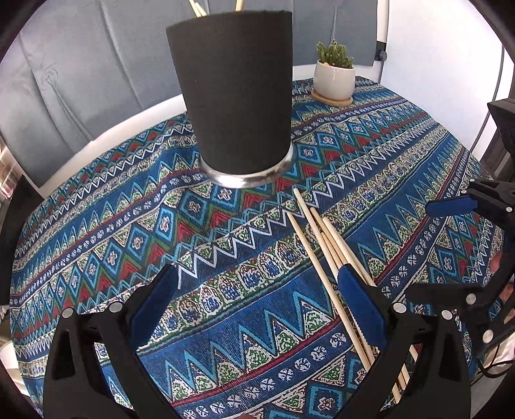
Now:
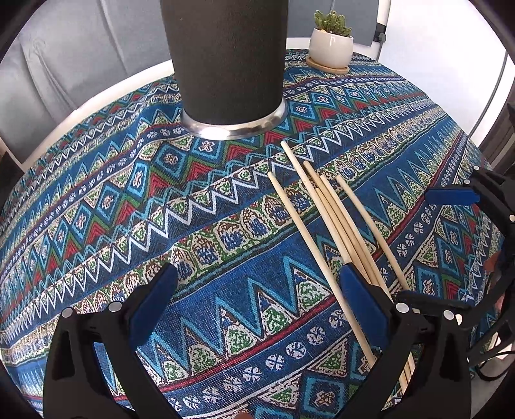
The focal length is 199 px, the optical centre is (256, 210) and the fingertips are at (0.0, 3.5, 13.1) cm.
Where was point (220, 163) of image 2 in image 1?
[238, 211]
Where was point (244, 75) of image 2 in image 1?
[254, 127]
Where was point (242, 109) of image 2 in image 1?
[254, 157]
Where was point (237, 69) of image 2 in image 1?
[248, 121]
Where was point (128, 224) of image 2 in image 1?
[159, 265]
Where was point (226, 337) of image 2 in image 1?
[247, 355]
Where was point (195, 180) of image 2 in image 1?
[217, 228]
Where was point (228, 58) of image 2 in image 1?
[239, 112]
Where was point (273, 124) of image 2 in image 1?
[284, 169]
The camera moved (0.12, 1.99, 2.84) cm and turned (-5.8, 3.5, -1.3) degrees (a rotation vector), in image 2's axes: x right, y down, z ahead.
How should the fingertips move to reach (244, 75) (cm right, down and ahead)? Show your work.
Same point in image 1: (254, 127)
Lens distortion: too large to triangulate
Depth by eye ≈ 12.9 cm
Right of the camera ≈ -0.9 cm
Down from the camera ≈ -10.4 cm
Offset = (right, down, depth) - fingertips = (-0.9, -10.4, 12.9) - (0.0, 3.5, 13.1) = (-0.9, -13.9, -0.2) cm
Between the fingers? no
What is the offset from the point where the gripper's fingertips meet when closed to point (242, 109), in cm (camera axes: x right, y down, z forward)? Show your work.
Same point in image 1: (254, 157)
Lens distortion: too large to triangulate
Depth by eye ≈ 15.6 cm
Right of the camera ≈ -1.2 cm
Down from the camera ≈ -8.7 cm
Offset = (right, down, depth) - fingertips = (-1.2, -8.7, 15.6) - (0.0, 3.5, 13.1) = (-1.2, -12.2, 2.5) cm
Between the fingers? no
